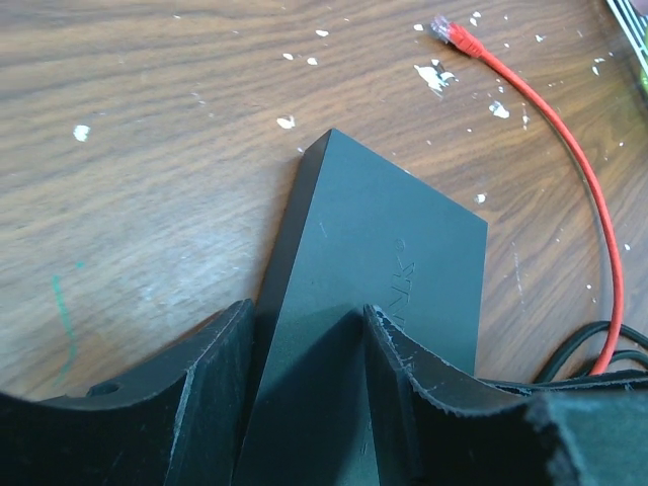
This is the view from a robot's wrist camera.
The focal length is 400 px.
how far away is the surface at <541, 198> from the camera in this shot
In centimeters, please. About 28.1 centimeters.
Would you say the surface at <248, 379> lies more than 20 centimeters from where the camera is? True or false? False.
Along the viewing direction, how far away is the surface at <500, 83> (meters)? About 0.288 meters.
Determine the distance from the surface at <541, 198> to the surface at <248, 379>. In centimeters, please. About 24.5 centimeters.
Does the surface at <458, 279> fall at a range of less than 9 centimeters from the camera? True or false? False.
